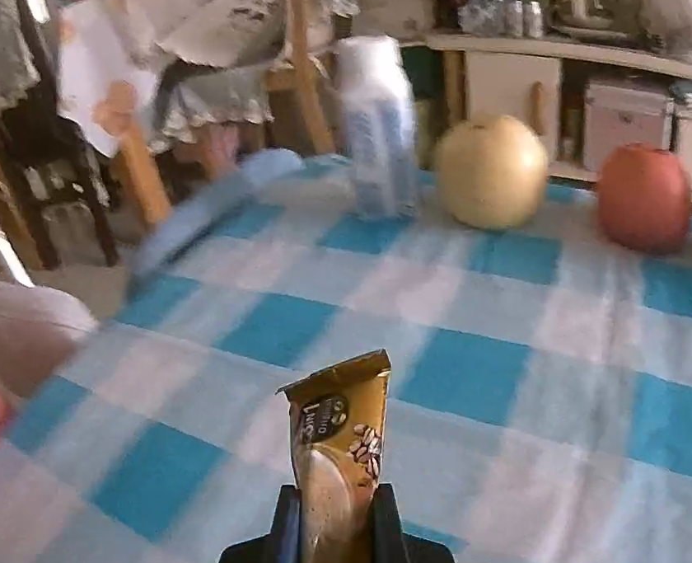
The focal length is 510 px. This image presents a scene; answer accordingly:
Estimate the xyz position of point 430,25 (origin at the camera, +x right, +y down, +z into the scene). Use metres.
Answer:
(0.233, -0.736, 1.298)

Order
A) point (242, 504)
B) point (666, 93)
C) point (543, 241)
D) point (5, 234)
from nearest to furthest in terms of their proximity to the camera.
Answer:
point (242, 504) → point (543, 241) → point (666, 93) → point (5, 234)

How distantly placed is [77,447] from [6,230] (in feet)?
6.93

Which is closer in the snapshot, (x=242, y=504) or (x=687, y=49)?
(x=242, y=504)

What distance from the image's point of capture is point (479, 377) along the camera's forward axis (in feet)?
0.77

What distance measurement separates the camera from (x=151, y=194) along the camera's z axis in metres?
1.35

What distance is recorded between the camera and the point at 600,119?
3.548 feet

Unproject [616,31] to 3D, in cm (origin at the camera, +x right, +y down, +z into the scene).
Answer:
(65.7, -65.4, 102.7)

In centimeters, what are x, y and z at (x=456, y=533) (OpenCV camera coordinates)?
(4.2, 9.2, 16.9)

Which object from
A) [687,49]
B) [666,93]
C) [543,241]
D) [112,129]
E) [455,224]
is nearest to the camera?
[543,241]

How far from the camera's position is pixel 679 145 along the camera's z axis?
3.352ft

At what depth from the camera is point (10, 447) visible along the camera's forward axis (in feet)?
0.79

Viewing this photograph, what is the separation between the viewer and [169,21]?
1097mm

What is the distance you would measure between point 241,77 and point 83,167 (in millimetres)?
499

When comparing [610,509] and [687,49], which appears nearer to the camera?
[610,509]

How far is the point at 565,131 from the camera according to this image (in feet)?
3.98

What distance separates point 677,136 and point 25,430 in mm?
1334

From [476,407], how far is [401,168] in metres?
0.19

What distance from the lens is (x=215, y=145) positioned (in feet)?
5.29

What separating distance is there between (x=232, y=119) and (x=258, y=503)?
52.86 inches

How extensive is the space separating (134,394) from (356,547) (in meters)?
0.21

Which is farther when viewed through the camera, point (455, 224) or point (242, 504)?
point (455, 224)

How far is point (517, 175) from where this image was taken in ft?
1.02
